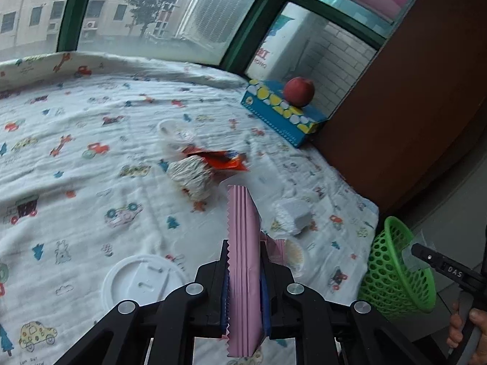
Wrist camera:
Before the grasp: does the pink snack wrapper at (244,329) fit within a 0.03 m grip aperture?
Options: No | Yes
Yes
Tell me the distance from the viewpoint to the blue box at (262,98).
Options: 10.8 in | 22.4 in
22.4 in
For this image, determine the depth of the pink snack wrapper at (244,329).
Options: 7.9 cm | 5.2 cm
7.9 cm
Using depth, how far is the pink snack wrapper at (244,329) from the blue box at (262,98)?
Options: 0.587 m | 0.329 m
0.587 m
